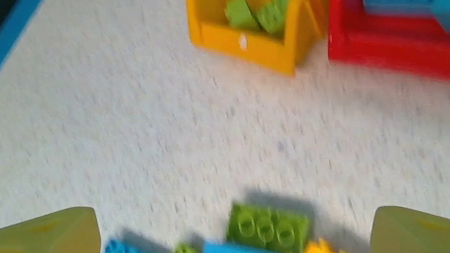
**Question:** Determine whether the green brick at (268, 227) lies to the right or left of the gripper in image coordinates.
**Answer:** Right.

**Question:** With a forward move of 0.07 m, do the fingertips end up short of where they'd be level with the green brick at (268, 227)?
**Answer:** Yes.

